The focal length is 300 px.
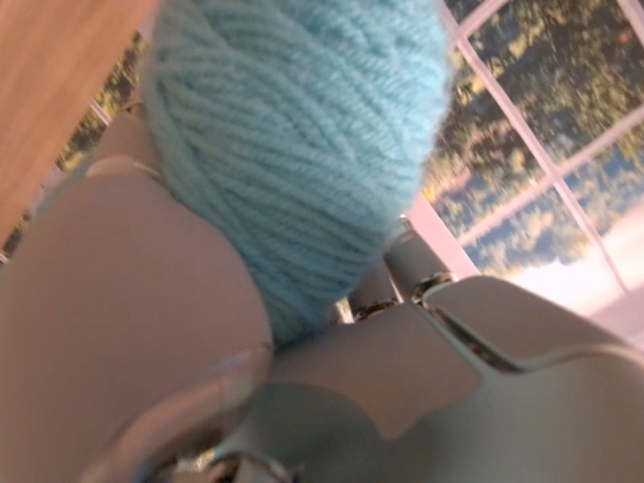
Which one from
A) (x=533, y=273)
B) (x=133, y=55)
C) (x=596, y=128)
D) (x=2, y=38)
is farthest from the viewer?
(x=533, y=273)

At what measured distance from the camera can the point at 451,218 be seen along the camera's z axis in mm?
440

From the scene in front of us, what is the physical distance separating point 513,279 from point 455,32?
308 millimetres

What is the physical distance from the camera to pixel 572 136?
0.414m

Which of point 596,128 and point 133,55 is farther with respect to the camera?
point 596,128

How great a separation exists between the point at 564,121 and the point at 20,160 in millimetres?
672

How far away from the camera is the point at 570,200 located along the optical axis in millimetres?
436

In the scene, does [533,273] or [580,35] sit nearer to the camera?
[580,35]

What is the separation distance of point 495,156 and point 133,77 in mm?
482

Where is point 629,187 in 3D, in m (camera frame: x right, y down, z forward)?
(0.366, -0.060, 0.433)

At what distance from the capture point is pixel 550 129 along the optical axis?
411 millimetres

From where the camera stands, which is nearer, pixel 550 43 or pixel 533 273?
pixel 550 43

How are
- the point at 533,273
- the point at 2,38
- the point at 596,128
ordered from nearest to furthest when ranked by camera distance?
the point at 2,38, the point at 596,128, the point at 533,273

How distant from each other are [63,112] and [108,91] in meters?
0.063

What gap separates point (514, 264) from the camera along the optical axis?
0.462 m

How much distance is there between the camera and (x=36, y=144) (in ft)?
1.095

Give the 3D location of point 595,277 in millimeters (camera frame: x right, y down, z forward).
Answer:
(362, 46, 472)

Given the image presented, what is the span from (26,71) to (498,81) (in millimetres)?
514

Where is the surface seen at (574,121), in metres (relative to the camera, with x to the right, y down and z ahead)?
(0.290, -0.129, 0.409)

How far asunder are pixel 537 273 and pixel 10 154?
701 mm

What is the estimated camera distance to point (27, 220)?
0.426 meters

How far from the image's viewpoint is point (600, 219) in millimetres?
444

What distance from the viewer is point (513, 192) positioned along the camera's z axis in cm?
43.1
